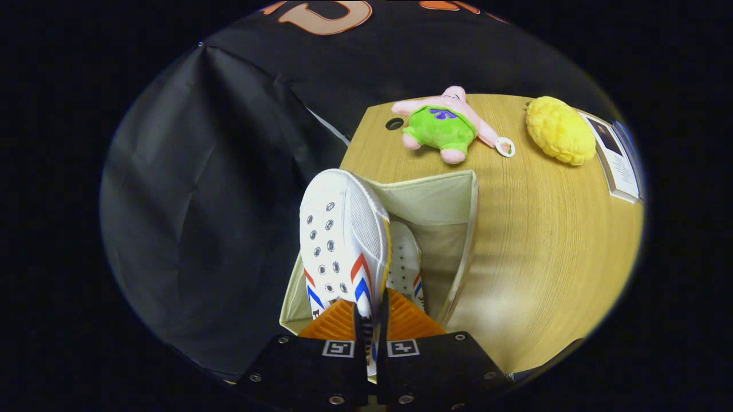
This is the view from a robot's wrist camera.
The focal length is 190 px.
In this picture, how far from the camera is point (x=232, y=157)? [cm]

52.6 centimeters

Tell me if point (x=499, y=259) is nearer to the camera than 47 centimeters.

yes

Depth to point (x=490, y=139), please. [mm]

316 millimeters

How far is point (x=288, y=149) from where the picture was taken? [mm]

706 millimeters

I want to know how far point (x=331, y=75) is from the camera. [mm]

556 millimeters

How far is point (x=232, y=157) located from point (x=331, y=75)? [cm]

54.4 centimeters

